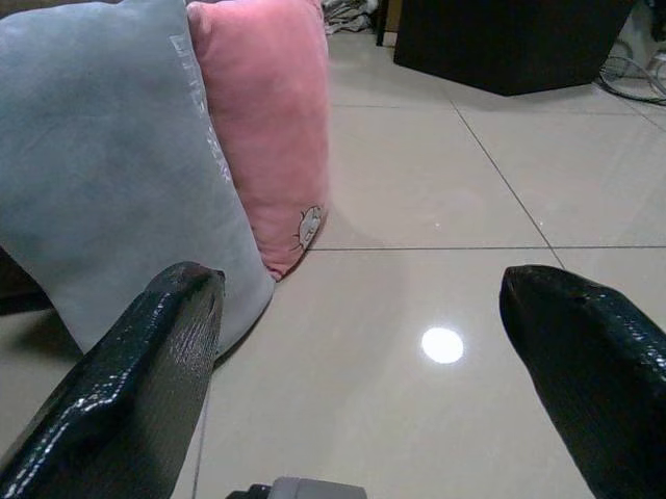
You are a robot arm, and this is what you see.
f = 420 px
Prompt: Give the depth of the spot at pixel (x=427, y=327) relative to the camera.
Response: Approximately 62.0 cm

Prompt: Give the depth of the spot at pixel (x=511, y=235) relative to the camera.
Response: Approximately 79.2 cm

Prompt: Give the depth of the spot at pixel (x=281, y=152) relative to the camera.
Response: Approximately 54.5 cm

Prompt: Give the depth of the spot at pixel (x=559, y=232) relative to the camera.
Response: Approximately 80.6 cm

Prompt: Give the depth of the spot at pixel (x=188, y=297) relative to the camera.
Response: Approximately 7.9 cm

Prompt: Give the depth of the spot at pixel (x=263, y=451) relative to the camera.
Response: Approximately 47.5 cm

